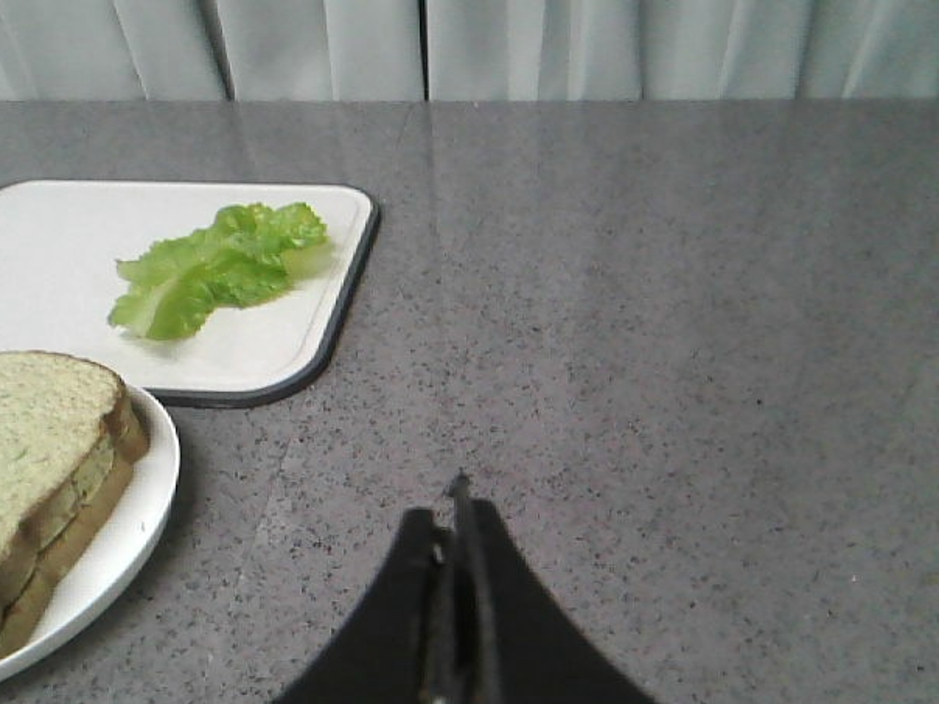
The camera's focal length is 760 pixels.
Question: In the picture, do the jaws of the gripper sit to the left or to the right of the bread slice? Format: JSON
Answer: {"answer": "right"}

Question: Tell me whether the bread slice needs to go down or up in the image to reach the lettuce. Format: JSON
Answer: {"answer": "up"}

Question: Locate the lettuce first; is the bread slice on its left or right side in the image? Format: JSON
Answer: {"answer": "left"}

Question: Will moving the gripper forward by 30 in overshoot the lettuce at the fingertips? Format: JSON
Answer: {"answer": true}

Question: Assess: does a 20 in forward motion of the gripper take the fingertips past the bread slice? Format: JSON
Answer: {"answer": true}

